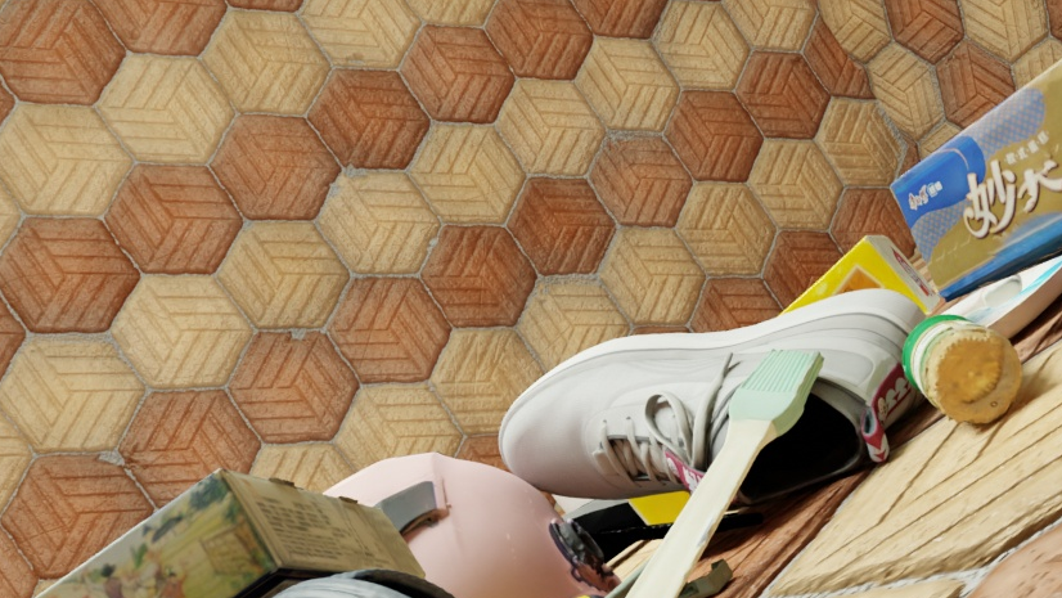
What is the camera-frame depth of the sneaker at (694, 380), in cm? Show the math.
Edges: (502, 458), (905, 377)
True size across the line of sight ≈ 22.1 cm
Size in pixels = √((905 − 502)² + (458 − 377)²) = 411 px
Focal length ≈ 1180 px
Distance from the camera = focal length × true size / size in pixels = 1180 × 22.1 / 411 = 63.5 cm
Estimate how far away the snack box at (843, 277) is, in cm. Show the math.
Edges: (629, 502), (918, 271)
True size across the line of sight ≈ 24.5 cm
Size in pixels = √((918 − 629)² + (502 − 271)²) = 370 px
Distance from the camera = focal length × true size / size in pixels = 1180 × 24.5 / 370 = 78.1 cm
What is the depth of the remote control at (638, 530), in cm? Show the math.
Edges: (573, 519), (761, 524)
True size across the line of sight ≈ 10.4 cm
Size in pixels = √((761 − 573)² + (524 − 519)²) = 188 px
Distance from the camera = focal length × true size / size in pixels = 1180 × 10.4 / 188 = 65.3 cm
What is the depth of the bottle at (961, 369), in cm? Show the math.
Edges: (902, 367), (1022, 367)
True size across the line of sight ≈ 5.2 cm
Size in pixels = 1022 − 902 = 120 px
Distance from the camera = focal length × true size / size in pixels = 1180 × 5.2 / 120 = 51.1 cm
